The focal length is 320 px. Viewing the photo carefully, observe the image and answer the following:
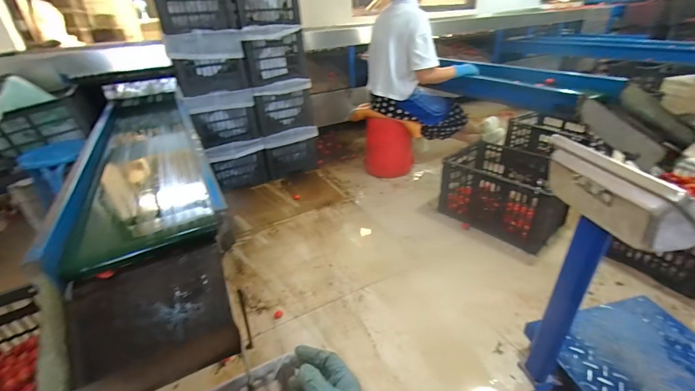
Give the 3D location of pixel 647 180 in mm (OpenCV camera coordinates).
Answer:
(414, -20, 440)

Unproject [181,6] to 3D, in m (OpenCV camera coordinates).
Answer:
(-0.766, -0.873, 1.474)

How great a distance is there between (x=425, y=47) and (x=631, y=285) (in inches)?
49.20

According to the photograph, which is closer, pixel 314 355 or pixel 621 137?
pixel 314 355

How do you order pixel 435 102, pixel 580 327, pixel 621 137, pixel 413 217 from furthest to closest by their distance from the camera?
1. pixel 435 102
2. pixel 413 217
3. pixel 621 137
4. pixel 580 327

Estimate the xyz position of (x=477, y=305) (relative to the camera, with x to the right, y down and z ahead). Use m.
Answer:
(0.441, 0.373, 1.081)

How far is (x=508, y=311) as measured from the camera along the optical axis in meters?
1.050

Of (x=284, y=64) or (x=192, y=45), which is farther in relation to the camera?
(x=284, y=64)

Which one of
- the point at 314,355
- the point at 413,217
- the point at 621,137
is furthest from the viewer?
the point at 413,217

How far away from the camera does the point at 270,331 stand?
1036 mm

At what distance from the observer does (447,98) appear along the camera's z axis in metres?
1.820

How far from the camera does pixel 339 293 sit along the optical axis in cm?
116.9

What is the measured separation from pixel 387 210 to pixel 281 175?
30.45 inches

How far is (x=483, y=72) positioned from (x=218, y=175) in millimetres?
1548

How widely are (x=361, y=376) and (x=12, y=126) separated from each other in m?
1.941

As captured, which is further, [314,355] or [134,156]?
[134,156]

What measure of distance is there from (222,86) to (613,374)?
1908 millimetres

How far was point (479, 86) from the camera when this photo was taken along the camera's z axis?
1605 millimetres

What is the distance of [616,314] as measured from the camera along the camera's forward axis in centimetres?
90.5

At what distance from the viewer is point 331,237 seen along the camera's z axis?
1461 mm

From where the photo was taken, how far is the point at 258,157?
6.346 ft

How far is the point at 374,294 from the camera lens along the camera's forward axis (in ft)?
3.732

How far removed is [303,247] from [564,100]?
1206mm
